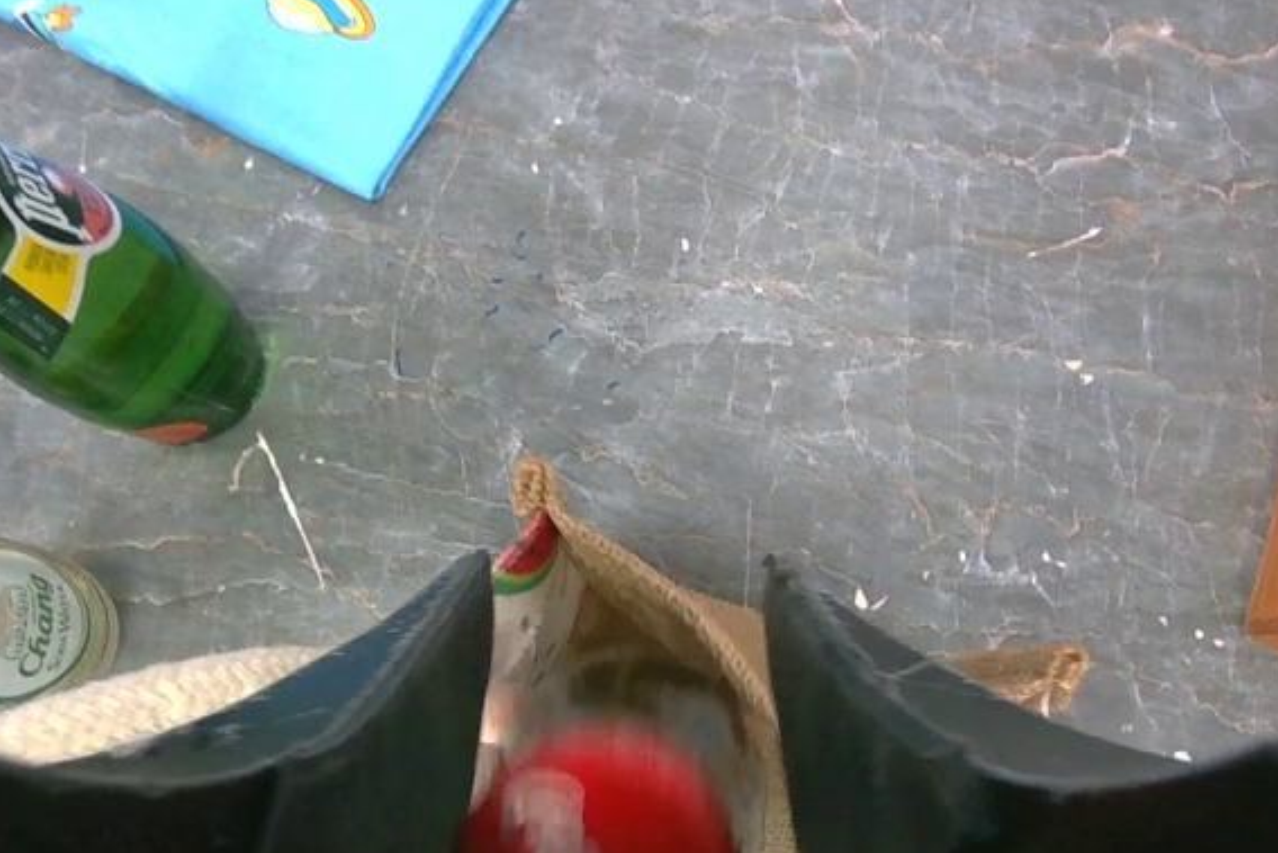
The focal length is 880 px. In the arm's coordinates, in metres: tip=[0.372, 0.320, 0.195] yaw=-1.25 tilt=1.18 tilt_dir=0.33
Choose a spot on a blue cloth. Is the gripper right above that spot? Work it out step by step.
Blue cloth: pixel (320, 52)
Spot straight below the gripper: (641, 672)
Error right in the image ≈ -0.137 m
Error up in the image ≈ 0.259 m
Image right, in the arm's axes = (cos(yaw), sin(yaw)) = (cos(-1.25), sin(-1.25)) = (0.315, -0.949)
Image up, in the arm's axes = (-sin(yaw), cos(yaw)) = (0.949, 0.315)
Move = error right × image right + error up × image up = -0.137 × (0.315, -0.949) + 0.259 × (0.949, 0.315) = (0.203, 0.212) m
New position = tip + move = (0.372, 0.320) + (0.203, 0.212) = (0.575, 0.532) m
Distance to move = √(0.203² + 0.212²) = 0.294 m
Lined up (within 0.02 m)? 0.294 ≥ 0.02, so no
